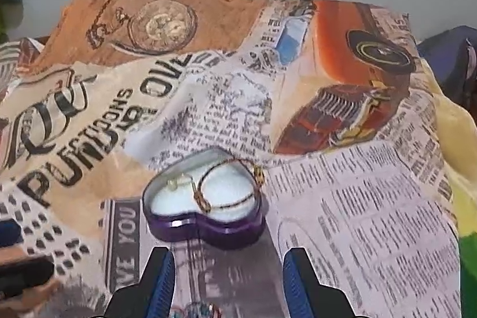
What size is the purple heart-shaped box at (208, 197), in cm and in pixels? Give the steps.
Actual size: about 10.5 cm
Opposite edges: (143, 190), (264, 203)
Size in pixels = sqrt((264 - 143)^2 + (203 - 190)^2) = 122 px
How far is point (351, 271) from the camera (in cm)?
25.8
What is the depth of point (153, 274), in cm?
10.2
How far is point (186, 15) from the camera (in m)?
0.637
